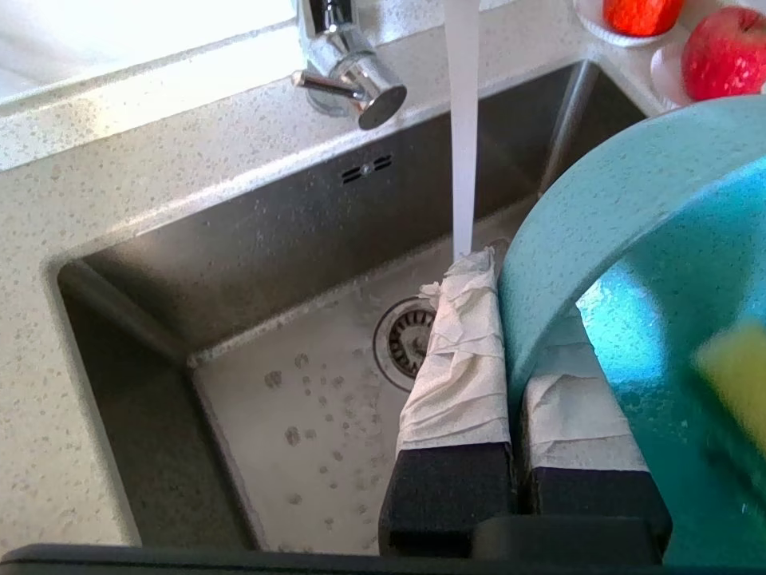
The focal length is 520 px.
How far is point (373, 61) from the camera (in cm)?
37.6
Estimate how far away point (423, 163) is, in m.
0.508
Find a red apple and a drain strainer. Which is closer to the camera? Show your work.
Red apple: at (736, 45), depth ≈ 42.3 cm
Drain strainer: at (406, 322), depth ≈ 60.0 cm
Depths: 42.3 < 60.0
Closer to the camera: red apple
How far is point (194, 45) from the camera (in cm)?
40.7
